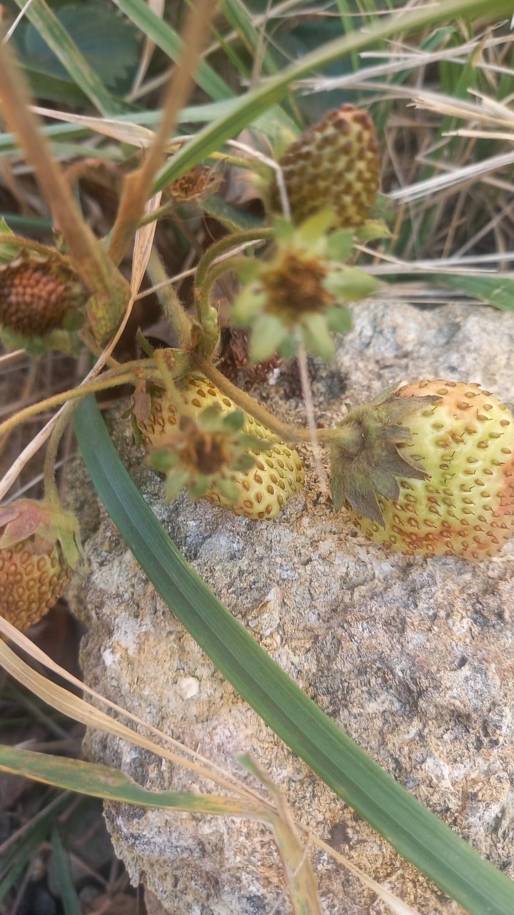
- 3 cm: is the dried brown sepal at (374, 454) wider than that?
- no
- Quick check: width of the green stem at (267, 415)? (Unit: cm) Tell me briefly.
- In reality, the green stem at (267, 415) is 0.2 cm wide.
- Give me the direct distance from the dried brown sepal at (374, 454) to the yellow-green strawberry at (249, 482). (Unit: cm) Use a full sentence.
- The dried brown sepal at (374, 454) and the yellow-green strawberry at (249, 482) are 2.0 cm apart.
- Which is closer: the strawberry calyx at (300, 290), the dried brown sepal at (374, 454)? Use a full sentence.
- When the strawberry calyx at (300, 290) and the dried brown sepal at (374, 454) are compared by distance to the camera, the closer is the strawberry calyx.
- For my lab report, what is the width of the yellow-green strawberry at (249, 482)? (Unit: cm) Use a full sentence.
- The span of the yellow-green strawberry at (249, 482) from edge to edge is 1.4 cm.
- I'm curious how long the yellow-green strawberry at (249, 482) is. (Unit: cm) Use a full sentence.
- The span of the yellow-green strawberry at (249, 482) along its longest direction is 2.7 cm.
